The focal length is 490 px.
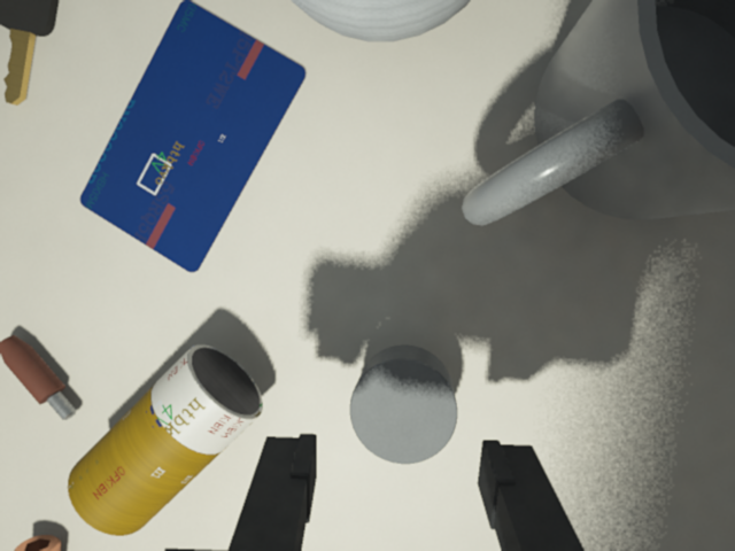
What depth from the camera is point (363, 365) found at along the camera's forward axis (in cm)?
18.0

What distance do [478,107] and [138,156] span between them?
0.125 metres

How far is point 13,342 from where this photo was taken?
18.7 cm

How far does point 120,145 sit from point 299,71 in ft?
0.239

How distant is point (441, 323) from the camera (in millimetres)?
176

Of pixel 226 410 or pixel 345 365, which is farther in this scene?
pixel 345 365

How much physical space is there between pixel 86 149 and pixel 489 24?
6.08 inches

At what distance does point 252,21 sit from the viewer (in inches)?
6.98

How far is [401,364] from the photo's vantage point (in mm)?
156

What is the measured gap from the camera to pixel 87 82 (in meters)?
0.185

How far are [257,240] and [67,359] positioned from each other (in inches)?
3.57

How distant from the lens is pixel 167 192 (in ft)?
0.602

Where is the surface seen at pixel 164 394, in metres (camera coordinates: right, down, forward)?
(-0.065, 0.038, 0.158)

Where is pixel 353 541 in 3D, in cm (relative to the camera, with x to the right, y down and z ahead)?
(-0.5, 10.0, 18.5)

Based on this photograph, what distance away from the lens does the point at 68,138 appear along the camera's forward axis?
0.615 ft

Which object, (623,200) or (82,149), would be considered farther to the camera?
(82,149)

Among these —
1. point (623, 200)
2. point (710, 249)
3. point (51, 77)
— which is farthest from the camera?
point (51, 77)
